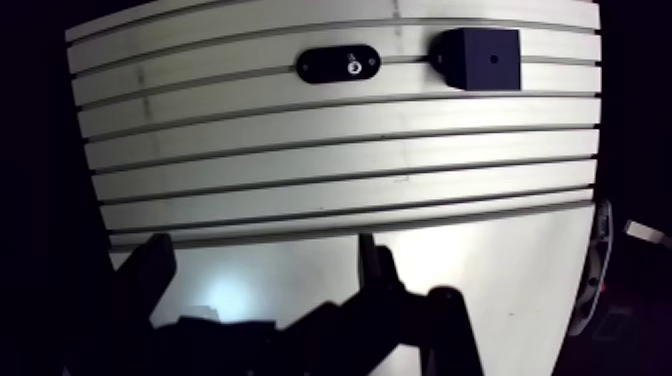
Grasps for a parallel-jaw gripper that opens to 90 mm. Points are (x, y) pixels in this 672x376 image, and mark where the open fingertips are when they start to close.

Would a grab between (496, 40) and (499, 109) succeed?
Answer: No

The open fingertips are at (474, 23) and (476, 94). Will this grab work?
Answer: Yes

